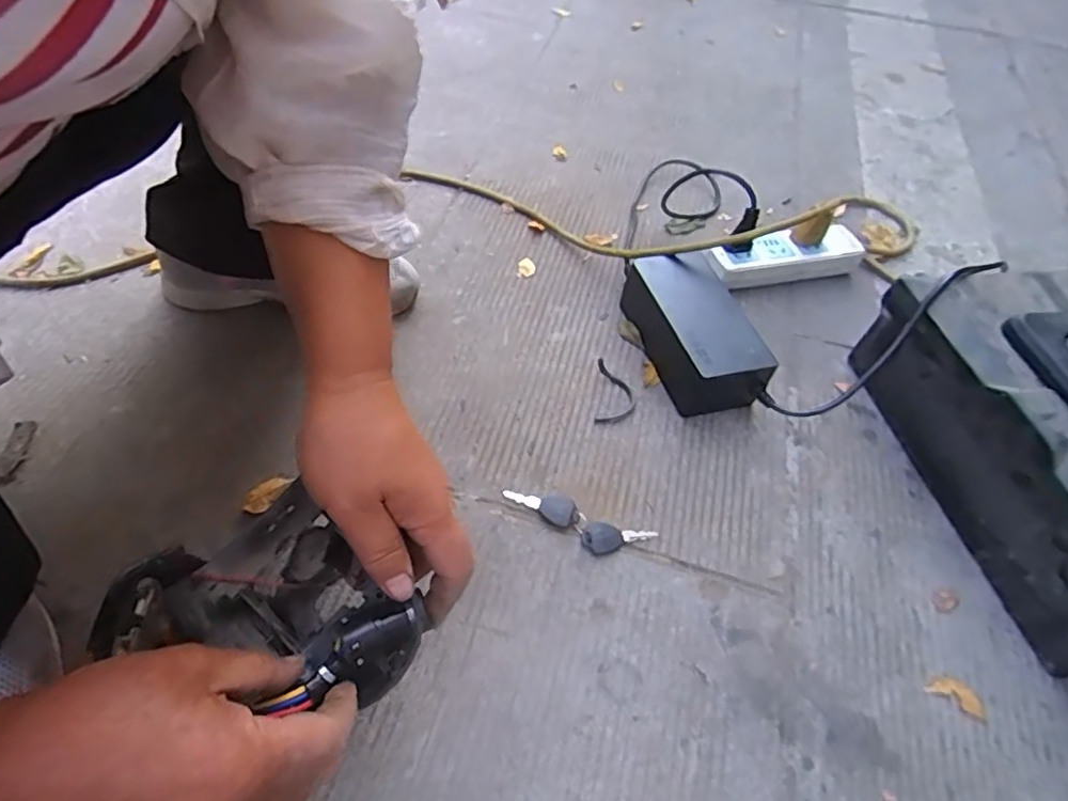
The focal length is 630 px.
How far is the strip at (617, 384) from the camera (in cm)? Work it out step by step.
Edge pixels: (601, 357), (598, 425)
Real size ≈ 6.2 cm
Apparent size = √((601 − 598)² + (425 − 357)²) = 68 px
Distance from the camera = focal length × real size ÷ apparent size = 630 × 6.2 ÷ 68 = 57.4 cm
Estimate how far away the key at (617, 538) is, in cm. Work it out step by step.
Edge pixels: (586, 524), (658, 536)
Real size ≈ 5.7 cm
Apparent size = √((658 − 586)² + (536 − 524)²) = 73 px
Distance from the camera = focal length × real size ÷ apparent size = 630 × 5.7 ÷ 73 = 49.2 cm
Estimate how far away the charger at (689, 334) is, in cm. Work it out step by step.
Edge pixels: (654, 256), (739, 408)
Real size ≈ 16.6 cm
Apparent size = √((739 − 654)² + (408 − 256)²) = 174 px
Distance from the camera = focal length × real size ÷ apparent size = 630 × 16.6 ÷ 174 = 60.1 cm
